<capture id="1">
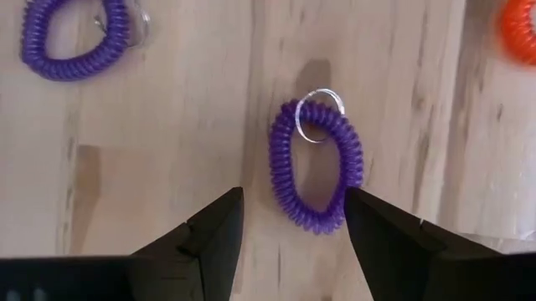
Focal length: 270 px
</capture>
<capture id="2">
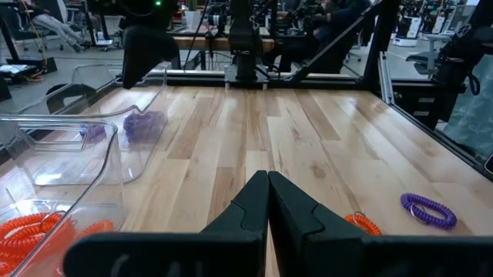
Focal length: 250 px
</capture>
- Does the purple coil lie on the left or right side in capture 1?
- left
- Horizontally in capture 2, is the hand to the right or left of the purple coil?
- left
